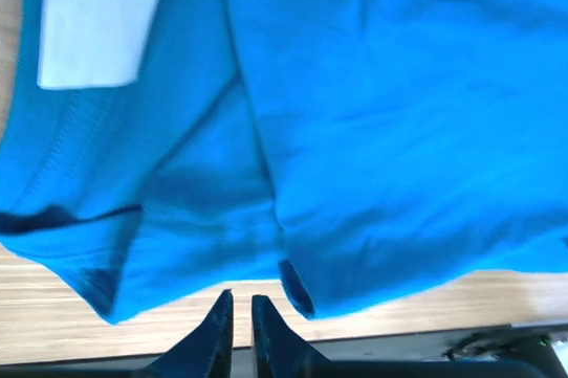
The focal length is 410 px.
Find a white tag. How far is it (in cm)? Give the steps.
Location: (92, 34)
Endpoints: (41, 41), (145, 41)
Apparent size = 145 − 41 = 104 px
Actual size ≈ 2.2 cm
Distance = focal length × actual size ÷ apparent size = 410 × 2.2 ÷ 104 = 8.7 cm
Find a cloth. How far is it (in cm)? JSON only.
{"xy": [363, 151], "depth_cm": 13.4}
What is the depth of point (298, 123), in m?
0.12
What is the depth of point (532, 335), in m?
0.48
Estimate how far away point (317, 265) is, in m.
0.17
